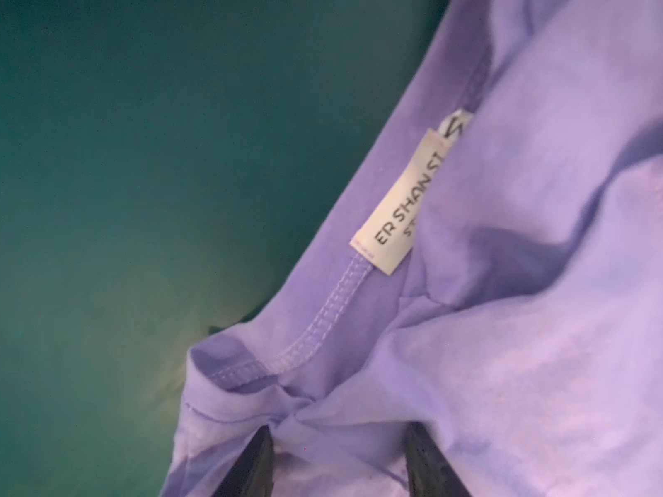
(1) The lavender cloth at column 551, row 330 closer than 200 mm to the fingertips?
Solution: Yes
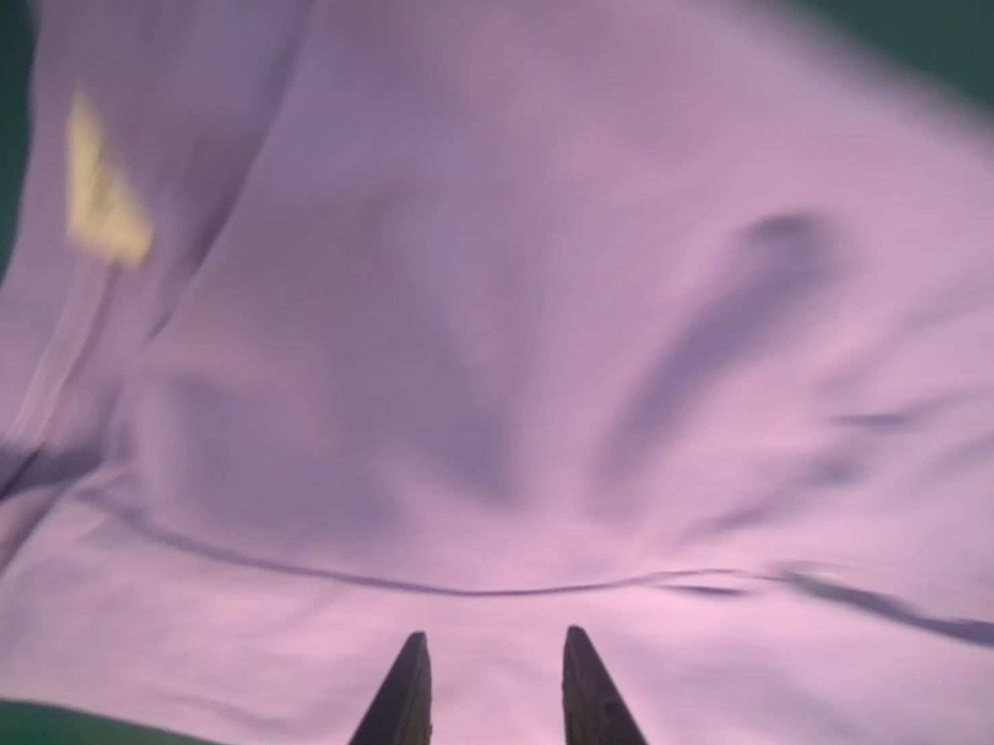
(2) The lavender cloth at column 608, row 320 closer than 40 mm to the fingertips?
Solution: No
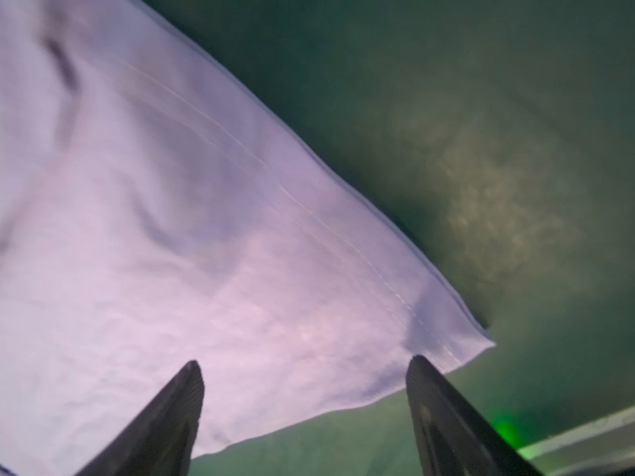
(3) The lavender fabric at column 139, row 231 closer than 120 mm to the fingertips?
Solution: Yes
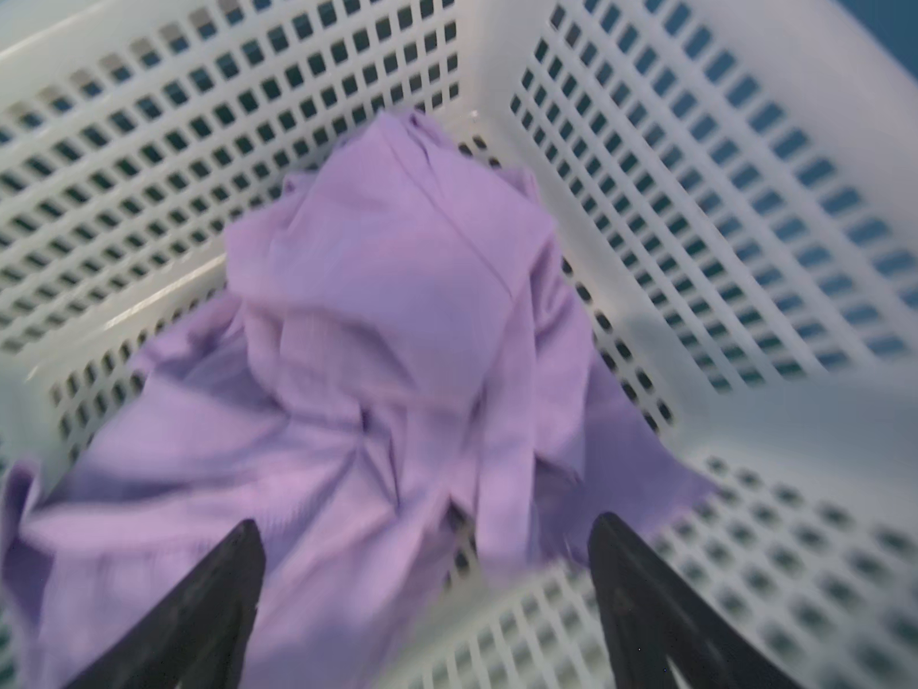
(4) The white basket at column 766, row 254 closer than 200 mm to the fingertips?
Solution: Yes
